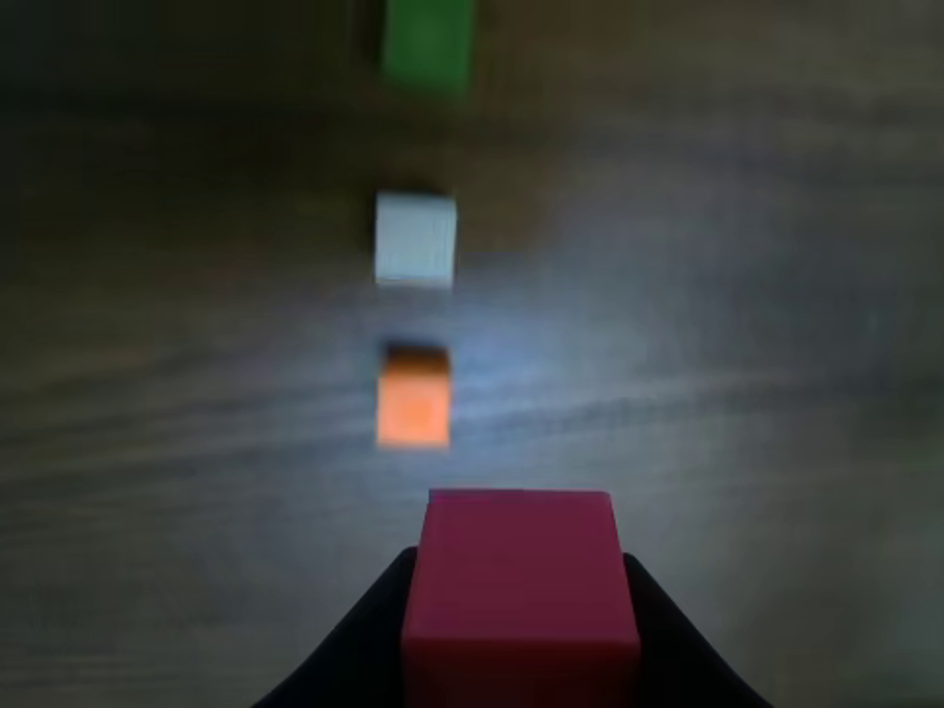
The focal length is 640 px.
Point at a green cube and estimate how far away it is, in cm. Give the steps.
Position in the image: (415, 65)
Edges: (383, 41), (470, 47)
Size in the image = sqrt((470 - 383)^2 + (47 - 41)^2) = 87 px
Actual size ≈ 2.6 cm
Distance = focal length * actual size / size in the image = 640 * 2.6 / 87 = 19.1 cm
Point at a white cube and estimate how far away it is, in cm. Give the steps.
Position in the image: (415, 217)
Edges: (415, 195), (415, 284)
Size in the image = 284 - 195 = 89 px
Actual size ≈ 3.1 cm
Distance = focal length * actual size / size in the image = 640 * 3.1 / 89 = 22.3 cm
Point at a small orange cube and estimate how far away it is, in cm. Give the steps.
Position in the image: (415, 382)
Edges: (378, 396), (451, 399)
Size in the image = sqrt((451 - 378)^2 + (399 - 396)^2) = 73 px
Actual size ≈ 2.5 cm
Distance = focal length * actual size / size in the image = 640 * 2.5 / 73 = 21.9 cm
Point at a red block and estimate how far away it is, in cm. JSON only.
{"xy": [520, 638], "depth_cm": 6.8}
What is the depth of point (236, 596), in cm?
26.4
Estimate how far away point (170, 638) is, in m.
0.27
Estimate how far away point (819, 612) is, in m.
0.30
